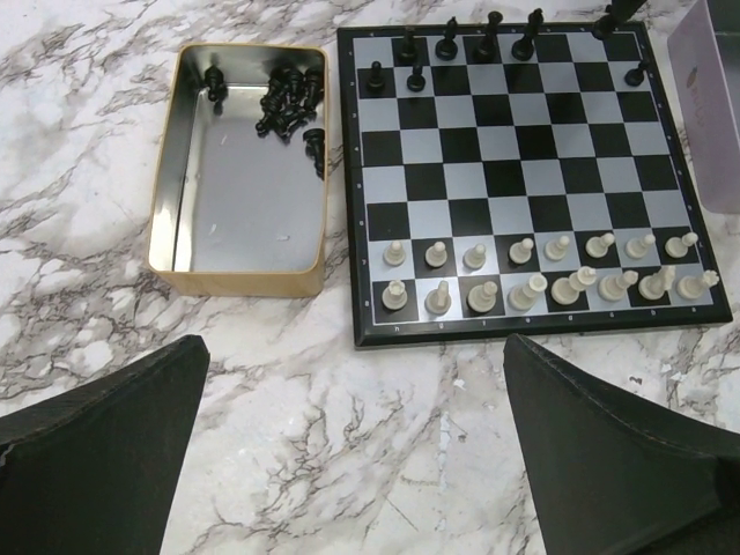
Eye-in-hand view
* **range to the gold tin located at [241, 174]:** 0.409 m.
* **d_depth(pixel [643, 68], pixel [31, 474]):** 0.351 m.
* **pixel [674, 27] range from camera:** 0.474 m.
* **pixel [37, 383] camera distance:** 0.354 m.
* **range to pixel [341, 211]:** 0.403 m.
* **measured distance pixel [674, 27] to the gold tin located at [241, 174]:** 0.432 m.
